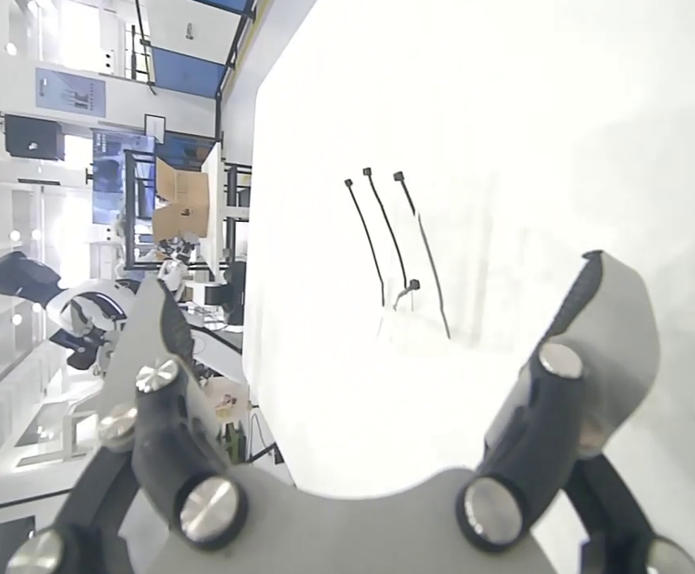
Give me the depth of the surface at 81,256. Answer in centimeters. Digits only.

498.8

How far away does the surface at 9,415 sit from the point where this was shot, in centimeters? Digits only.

538.7

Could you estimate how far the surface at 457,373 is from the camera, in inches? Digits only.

8.3

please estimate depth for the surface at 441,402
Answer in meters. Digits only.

0.224

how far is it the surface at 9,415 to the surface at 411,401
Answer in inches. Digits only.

281.3

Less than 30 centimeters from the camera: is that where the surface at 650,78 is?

yes

